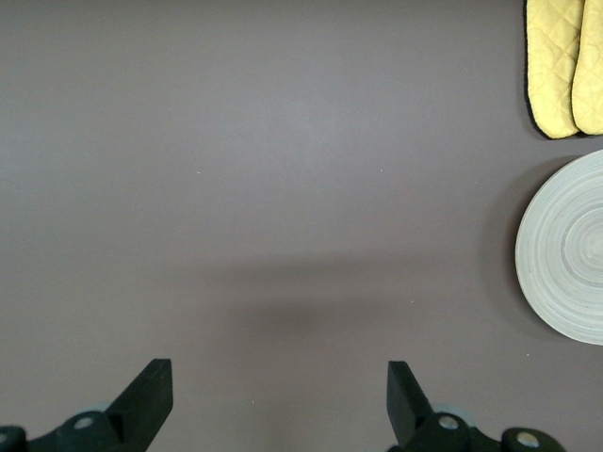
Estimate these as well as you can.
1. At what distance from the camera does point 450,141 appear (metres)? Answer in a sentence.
The range from the camera to point 450,141 is 0.548 metres.
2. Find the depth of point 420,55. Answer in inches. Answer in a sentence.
In this image, the depth of point 420,55 is roughly 20.9 inches.
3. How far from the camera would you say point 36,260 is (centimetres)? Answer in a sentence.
The distance from the camera to point 36,260 is 58.3 centimetres.
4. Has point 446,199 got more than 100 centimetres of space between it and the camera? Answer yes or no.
No
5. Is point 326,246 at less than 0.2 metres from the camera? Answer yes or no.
No
